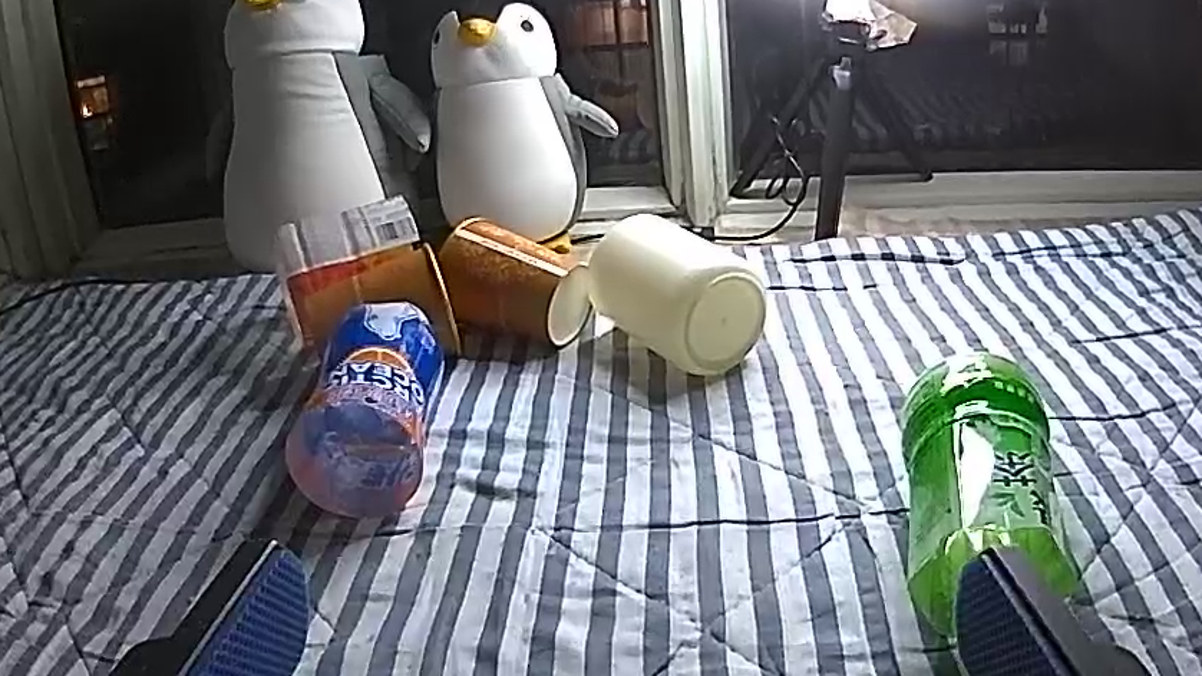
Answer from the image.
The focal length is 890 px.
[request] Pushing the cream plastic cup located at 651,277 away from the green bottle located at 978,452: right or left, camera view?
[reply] left
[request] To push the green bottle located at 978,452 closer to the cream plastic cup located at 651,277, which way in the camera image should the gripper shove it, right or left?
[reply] left
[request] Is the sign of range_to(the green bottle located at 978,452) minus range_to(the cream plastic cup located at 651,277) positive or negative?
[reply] negative
